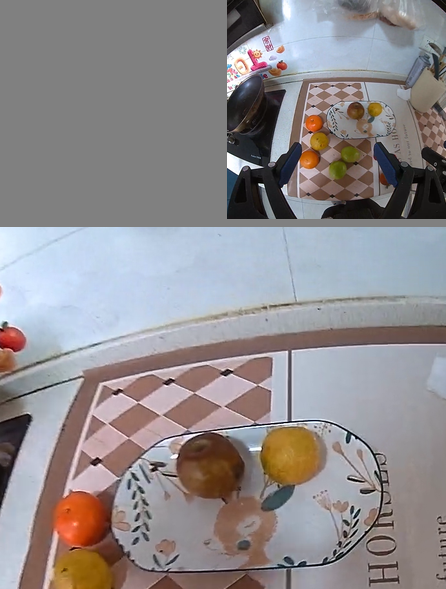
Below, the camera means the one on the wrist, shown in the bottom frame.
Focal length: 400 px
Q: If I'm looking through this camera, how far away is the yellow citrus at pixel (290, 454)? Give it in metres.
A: about 0.354 metres
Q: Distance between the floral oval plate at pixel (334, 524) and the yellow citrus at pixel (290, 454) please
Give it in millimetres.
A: about 77 millimetres
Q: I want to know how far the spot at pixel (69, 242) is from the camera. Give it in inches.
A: about 18.1 inches
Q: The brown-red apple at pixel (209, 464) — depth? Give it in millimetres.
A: about 364 millimetres
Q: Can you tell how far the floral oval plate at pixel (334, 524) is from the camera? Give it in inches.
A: about 13.6 inches
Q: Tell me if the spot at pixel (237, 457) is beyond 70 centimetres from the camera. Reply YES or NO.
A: NO
